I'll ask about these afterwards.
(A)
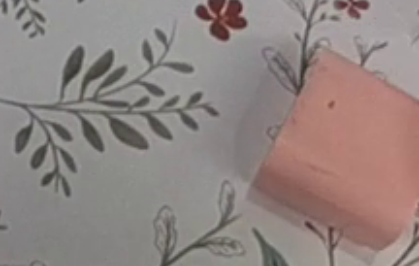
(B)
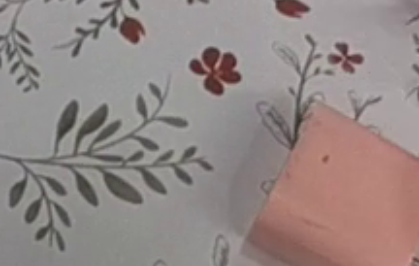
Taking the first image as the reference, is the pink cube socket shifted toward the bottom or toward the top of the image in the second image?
Toward the bottom.
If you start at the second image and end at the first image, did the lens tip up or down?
Down.
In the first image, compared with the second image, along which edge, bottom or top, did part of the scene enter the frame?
Bottom.
